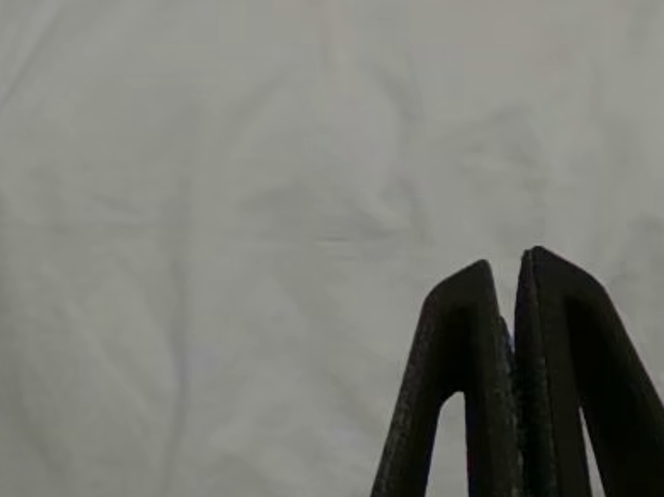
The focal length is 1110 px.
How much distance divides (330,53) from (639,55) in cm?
13.8

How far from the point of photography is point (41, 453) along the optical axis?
487 mm

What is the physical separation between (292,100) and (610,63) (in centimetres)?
14.1

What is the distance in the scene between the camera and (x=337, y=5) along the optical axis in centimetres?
52.6

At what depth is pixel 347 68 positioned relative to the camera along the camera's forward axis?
503mm

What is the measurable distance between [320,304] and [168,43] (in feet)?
0.473

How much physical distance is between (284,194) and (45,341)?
0.122 metres

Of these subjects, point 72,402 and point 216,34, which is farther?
point 216,34

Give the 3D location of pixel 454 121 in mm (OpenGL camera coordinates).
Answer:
(55, 55, -482)

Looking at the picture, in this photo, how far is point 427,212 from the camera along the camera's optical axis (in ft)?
1.538

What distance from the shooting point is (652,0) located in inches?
20.12

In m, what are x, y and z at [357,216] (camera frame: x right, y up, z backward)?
(0.012, 0.014, -0.472)

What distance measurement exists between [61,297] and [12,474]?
8.5 centimetres

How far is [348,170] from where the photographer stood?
47.9 centimetres

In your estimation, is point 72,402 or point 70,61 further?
point 70,61

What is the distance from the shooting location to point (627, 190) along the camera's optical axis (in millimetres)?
455

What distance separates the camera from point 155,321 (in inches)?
18.66

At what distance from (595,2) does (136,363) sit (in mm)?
267

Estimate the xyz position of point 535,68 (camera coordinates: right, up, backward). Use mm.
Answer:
(92, 80, -490)

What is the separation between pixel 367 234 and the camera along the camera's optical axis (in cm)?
46.9
